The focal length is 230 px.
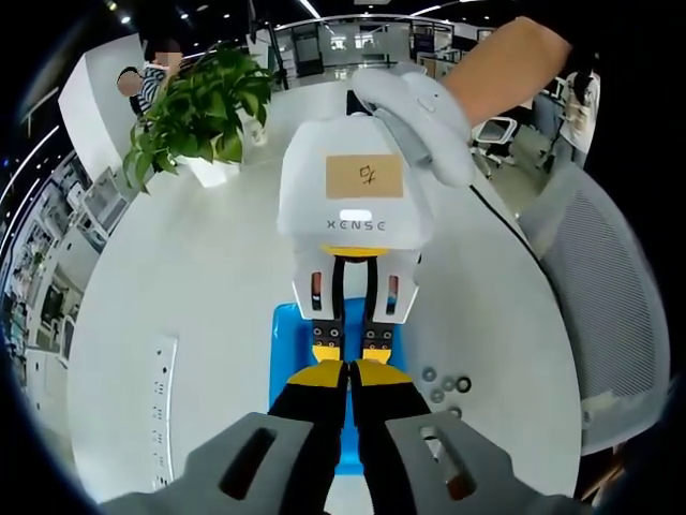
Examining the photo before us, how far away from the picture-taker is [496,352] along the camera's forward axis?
0.208 m

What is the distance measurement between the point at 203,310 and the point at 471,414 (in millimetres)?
375

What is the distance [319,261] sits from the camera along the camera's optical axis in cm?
14.5

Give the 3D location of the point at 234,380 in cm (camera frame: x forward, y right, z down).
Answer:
(22.1, -13.7, 14.8)

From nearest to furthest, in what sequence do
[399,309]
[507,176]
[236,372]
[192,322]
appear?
1. [399,309]
2. [236,372]
3. [192,322]
4. [507,176]

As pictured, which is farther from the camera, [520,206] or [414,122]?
[520,206]

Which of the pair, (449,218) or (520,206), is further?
(520,206)

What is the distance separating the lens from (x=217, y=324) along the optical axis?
26.8 centimetres

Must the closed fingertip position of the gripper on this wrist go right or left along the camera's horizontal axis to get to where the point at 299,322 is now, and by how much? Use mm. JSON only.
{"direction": "left", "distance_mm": 58}

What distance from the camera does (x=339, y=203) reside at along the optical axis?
0.232 feet

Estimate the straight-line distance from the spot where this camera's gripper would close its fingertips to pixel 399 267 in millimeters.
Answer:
66

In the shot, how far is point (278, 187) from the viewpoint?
1.433 ft

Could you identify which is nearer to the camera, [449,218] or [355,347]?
[355,347]

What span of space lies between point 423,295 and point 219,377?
279 millimetres

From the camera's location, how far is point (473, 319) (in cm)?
23.8

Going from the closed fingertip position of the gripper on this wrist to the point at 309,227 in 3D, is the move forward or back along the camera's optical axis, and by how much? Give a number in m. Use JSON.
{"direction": "back", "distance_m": 0.040}

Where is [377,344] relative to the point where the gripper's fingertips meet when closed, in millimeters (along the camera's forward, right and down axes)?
(38, 18, 3)

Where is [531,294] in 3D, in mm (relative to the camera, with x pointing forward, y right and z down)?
(241, 260, 51)

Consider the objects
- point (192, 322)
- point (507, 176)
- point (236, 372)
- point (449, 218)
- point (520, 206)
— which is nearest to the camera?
point (236, 372)

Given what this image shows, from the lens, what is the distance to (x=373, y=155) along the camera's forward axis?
6.9cm

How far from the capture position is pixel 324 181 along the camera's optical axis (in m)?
0.071

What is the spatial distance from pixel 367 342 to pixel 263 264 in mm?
224

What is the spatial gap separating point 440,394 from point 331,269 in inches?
7.10

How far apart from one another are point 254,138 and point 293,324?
59.6cm

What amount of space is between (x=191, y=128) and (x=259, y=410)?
489 millimetres

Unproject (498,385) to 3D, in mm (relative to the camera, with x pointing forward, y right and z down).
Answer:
(184, 172, 144)

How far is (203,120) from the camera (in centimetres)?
31.7
